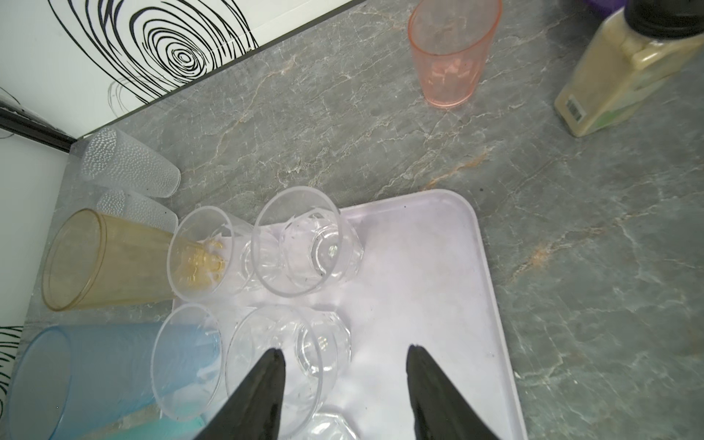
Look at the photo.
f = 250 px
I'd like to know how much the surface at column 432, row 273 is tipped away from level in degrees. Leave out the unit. 1
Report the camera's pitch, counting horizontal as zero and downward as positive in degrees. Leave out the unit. 66
